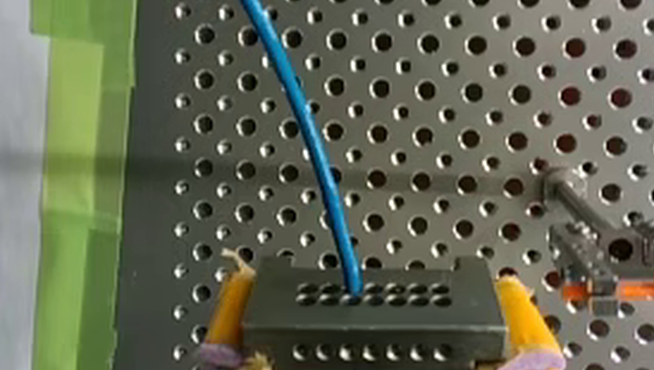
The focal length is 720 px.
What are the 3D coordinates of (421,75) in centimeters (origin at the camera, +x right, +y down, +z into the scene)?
(4.1, -4.7, 30.9)

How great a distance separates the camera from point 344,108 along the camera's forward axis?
31.7 centimetres

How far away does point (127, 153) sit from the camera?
34.0cm

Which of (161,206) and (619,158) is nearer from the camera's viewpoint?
(619,158)

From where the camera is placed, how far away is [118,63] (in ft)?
1.101

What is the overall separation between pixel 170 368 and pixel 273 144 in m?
0.121

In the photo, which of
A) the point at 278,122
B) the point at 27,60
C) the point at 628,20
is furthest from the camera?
the point at 27,60

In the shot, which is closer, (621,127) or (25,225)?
(621,127)

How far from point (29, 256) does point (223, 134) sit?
0.383 feet

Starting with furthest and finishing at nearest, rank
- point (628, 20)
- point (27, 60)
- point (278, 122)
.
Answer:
point (27, 60) → point (278, 122) → point (628, 20)

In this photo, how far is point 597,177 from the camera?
299mm

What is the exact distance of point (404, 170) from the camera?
0.315 metres

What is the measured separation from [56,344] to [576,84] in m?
0.273

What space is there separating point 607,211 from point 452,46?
9.6 centimetres

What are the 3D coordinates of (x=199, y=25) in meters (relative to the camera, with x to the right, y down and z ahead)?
(-0.057, -0.071, 0.325)

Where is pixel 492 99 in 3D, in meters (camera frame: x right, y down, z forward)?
(0.071, -0.037, 0.304)

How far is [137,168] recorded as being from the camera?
1.116 ft

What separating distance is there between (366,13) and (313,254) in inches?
4.34

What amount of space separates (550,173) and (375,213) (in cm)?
7.8

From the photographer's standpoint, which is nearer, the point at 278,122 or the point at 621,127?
the point at 621,127

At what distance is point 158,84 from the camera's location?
0.333 m

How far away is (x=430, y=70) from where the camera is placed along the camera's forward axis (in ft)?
1.010

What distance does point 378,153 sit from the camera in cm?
31.7
